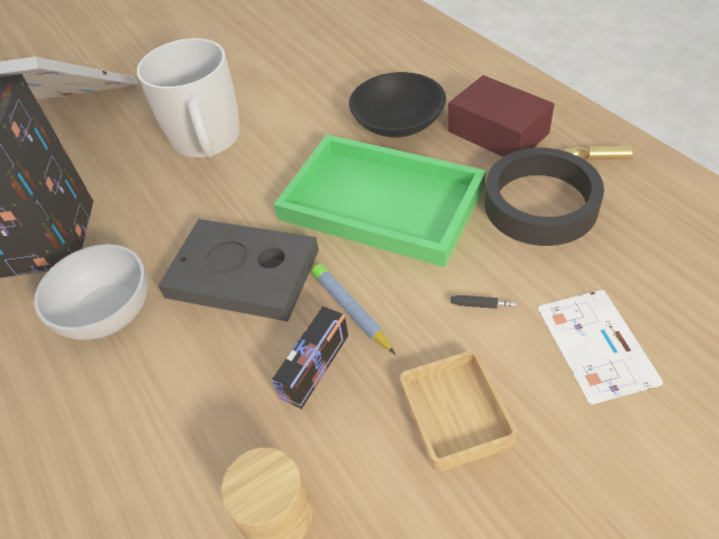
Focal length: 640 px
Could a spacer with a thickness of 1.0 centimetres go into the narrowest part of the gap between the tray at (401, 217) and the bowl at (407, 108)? yes
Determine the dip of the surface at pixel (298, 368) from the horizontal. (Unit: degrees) 1°
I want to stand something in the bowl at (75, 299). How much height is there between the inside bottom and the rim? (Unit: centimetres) 3.1 centimetres
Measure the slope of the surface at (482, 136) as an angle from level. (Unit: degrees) 90°
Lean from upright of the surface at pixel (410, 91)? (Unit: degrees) 43°
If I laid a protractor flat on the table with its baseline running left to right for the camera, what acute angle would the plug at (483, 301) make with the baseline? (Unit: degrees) 9°
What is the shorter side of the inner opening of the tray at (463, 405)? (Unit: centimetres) 5.2 centimetres
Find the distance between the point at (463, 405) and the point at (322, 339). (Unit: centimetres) 10.7 centimetres
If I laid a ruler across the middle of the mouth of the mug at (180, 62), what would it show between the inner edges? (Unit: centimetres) 7.8 centimetres
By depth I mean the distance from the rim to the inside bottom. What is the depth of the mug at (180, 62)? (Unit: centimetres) 7.6 centimetres
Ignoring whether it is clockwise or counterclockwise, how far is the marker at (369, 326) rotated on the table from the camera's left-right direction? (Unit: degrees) 55°
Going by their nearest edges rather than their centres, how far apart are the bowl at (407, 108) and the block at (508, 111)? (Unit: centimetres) 0.5 centimetres
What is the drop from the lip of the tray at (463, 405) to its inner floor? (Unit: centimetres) 1.1 centimetres
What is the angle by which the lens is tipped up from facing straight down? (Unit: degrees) 40°
